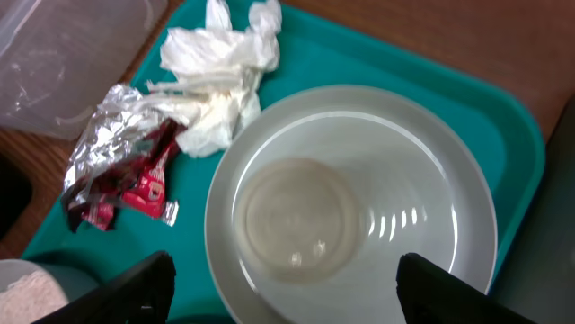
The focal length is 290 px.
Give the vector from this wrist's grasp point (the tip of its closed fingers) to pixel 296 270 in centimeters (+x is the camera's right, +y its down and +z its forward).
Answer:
(0.9, 4.3, 11.2)

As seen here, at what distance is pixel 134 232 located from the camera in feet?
0.769

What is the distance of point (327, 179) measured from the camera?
0.705 feet

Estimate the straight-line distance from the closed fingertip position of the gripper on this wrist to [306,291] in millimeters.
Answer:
123

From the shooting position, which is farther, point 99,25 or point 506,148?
point 99,25

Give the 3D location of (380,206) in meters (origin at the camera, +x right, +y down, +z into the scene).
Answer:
(0.067, 0.032, 0.205)

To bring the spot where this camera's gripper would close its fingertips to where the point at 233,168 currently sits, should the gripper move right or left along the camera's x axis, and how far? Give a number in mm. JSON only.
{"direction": "left", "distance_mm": 38}

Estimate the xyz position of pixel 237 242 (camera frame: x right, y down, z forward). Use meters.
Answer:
(-0.034, 0.059, 0.211)

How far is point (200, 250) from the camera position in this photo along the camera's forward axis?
223mm

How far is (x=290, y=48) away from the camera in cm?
23.9

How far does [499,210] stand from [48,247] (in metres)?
0.341

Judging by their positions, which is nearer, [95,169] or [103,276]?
[95,169]

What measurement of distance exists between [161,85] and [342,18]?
0.156 meters

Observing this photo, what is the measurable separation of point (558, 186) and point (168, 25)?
0.306m

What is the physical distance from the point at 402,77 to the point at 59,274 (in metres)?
0.281

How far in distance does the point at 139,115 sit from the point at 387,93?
0.566 ft

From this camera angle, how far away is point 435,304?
2.84 inches

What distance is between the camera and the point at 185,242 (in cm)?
22.6

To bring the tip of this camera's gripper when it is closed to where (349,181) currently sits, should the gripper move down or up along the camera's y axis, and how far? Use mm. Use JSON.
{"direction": "up", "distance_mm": 20}

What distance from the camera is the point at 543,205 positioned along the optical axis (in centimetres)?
17.4

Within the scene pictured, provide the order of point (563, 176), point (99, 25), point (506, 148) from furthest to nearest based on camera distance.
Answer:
point (99, 25)
point (506, 148)
point (563, 176)

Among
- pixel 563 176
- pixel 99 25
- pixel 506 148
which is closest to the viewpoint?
pixel 563 176

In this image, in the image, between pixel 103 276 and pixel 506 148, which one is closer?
pixel 506 148

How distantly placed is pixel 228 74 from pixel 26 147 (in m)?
0.225

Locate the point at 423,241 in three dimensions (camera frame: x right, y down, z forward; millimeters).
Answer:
(94, 55, 195)

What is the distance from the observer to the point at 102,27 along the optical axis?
228 mm

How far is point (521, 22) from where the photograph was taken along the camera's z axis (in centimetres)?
21.9
